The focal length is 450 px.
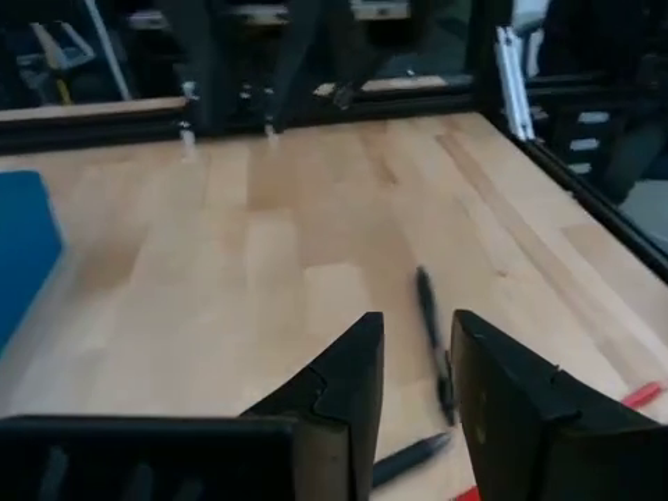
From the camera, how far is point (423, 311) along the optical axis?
0.325m

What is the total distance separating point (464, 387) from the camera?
0.294ft

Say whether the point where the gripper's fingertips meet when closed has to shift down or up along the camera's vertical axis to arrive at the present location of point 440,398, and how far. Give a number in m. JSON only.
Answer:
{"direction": "down", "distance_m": 0.069}

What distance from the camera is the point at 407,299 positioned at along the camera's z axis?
338mm

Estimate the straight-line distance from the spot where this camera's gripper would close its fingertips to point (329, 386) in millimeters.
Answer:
45

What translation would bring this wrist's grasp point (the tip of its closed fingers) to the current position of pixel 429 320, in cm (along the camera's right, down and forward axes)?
(4.6, 2.9, 20.2)

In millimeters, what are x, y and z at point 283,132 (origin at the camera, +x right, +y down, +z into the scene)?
(-66, -157, 611)

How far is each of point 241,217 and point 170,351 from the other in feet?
0.543

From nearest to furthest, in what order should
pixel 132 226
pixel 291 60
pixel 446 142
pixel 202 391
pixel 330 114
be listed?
pixel 291 60 → pixel 202 391 → pixel 132 226 → pixel 446 142 → pixel 330 114

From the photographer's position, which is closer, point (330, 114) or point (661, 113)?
point (330, 114)

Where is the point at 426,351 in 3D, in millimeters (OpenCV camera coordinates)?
(62, 68, 296)

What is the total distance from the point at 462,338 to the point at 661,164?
4.594 feet

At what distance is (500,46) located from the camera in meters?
0.573

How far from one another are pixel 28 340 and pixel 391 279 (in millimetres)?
264

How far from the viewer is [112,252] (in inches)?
16.29

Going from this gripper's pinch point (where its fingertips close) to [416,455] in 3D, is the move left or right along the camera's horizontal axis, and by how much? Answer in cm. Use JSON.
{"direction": "right", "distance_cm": 2.3}

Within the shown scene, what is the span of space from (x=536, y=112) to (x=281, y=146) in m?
0.379

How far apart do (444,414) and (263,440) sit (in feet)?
0.812

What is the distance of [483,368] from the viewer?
0.258 ft

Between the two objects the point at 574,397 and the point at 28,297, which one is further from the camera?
the point at 28,297

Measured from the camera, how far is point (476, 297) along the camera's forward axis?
33.4 centimetres

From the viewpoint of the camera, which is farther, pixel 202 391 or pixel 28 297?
pixel 28 297

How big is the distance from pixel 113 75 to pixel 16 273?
0.669 m

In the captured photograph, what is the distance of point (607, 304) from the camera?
1.042 feet

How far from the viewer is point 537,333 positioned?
301 millimetres

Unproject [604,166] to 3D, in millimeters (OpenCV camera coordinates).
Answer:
(448, -140, 704)

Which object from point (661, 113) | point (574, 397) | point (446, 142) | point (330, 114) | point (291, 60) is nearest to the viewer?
point (574, 397)
